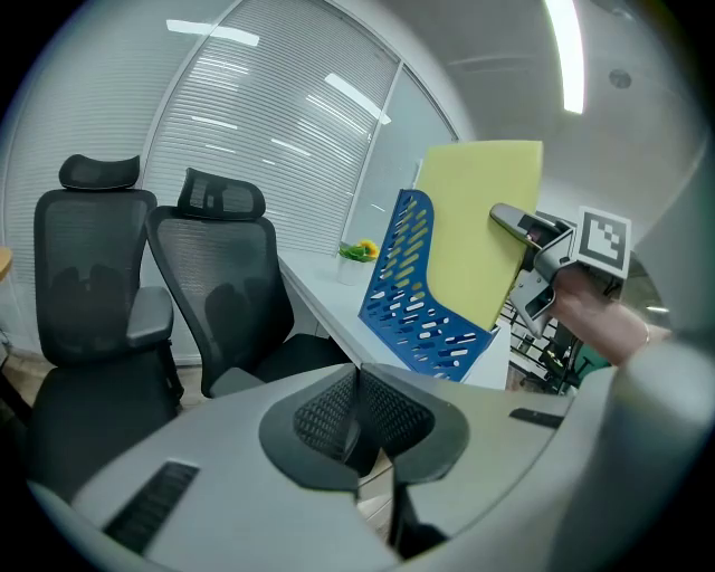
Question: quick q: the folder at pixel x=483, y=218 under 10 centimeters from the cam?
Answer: No

